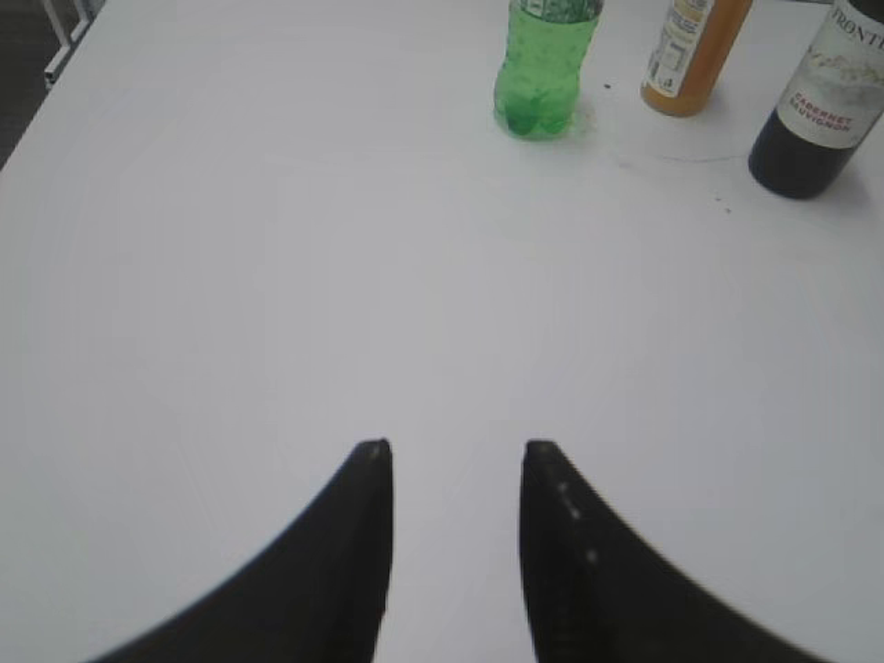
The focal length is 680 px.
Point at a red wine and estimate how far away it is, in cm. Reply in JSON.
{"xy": [830, 107], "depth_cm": 38.9}
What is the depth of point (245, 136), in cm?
46.0
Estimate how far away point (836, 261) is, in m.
0.422
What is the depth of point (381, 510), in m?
0.104
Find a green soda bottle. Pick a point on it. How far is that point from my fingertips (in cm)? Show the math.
Where the fingertips would meet: pixel (458, 495), depth ≈ 12.0 cm
Green soda bottle: pixel (550, 31), depth ≈ 40.7 cm
Ahead = object depth - fingertip depth = 40.7 - 12.0 = 28.7 cm
Right of the fingertips ≈ 6.0 cm
Down from the fingertips ≈ -20.1 cm
Total distance = √(ahead² + right² + down²) = √(28.7² + 6.0² + (-20.1)²) = 35.5 cm
